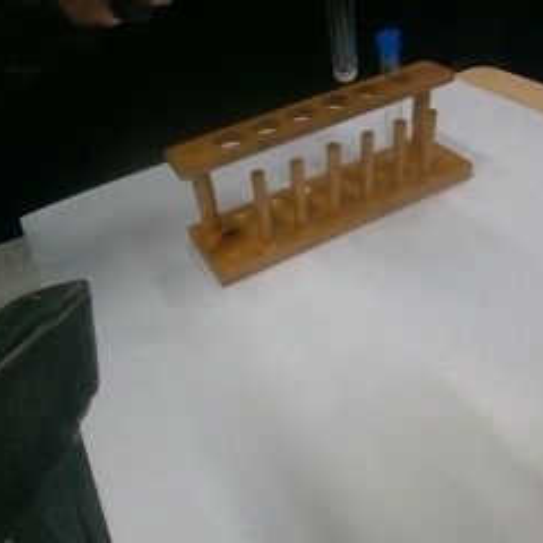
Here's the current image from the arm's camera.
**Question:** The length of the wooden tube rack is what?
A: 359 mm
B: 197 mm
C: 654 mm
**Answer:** B

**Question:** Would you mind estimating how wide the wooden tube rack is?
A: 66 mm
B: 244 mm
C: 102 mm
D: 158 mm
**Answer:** C

